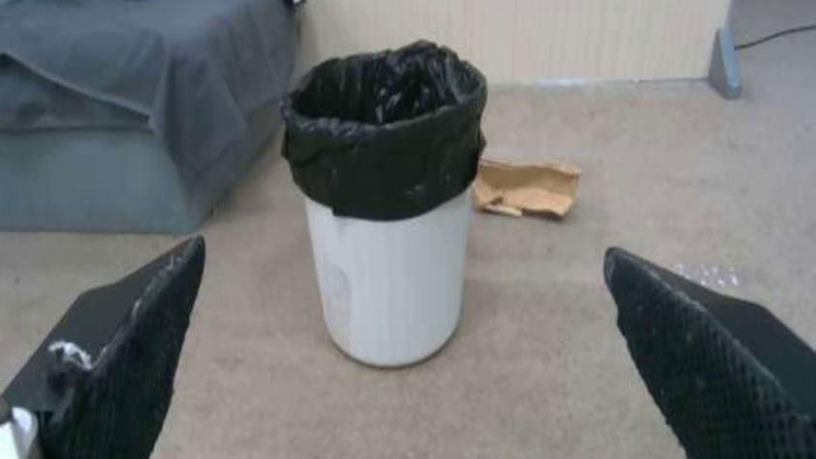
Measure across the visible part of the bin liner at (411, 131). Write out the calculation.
Actual size: about 21.8 cm
Endpoints: (285, 131), (480, 131)
Size in the image = 480 - 285 = 195 px
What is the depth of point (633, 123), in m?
1.161
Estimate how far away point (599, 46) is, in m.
1.390
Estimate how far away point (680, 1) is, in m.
1.308
